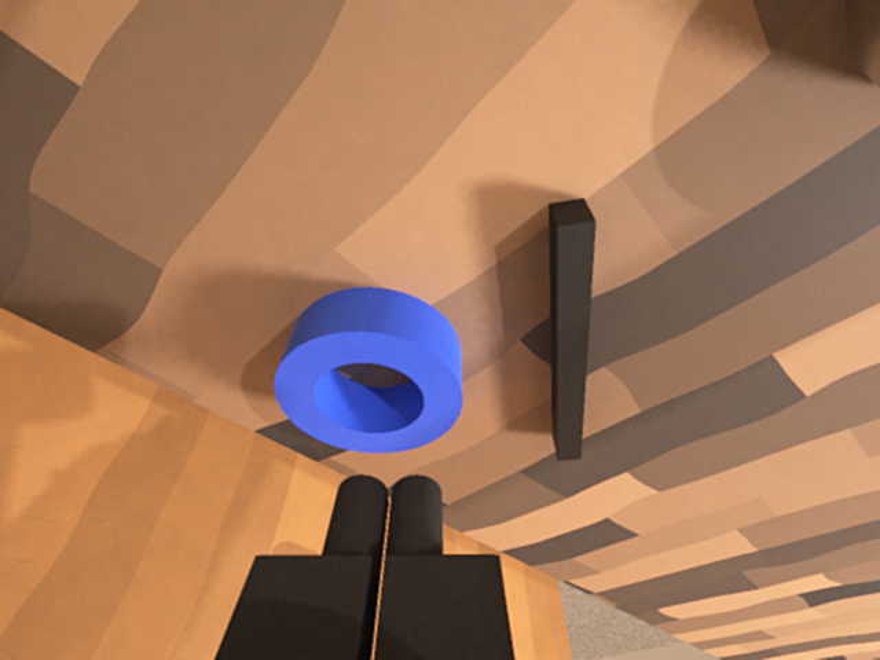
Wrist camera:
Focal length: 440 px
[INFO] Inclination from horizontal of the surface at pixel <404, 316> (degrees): 90
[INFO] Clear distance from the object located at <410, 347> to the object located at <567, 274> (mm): 28
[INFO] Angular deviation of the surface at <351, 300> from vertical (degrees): 0
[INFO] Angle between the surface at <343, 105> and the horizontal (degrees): 0
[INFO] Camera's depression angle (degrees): 48
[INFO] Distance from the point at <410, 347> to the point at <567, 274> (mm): 43
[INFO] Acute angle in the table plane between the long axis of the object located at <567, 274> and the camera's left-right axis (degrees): 80
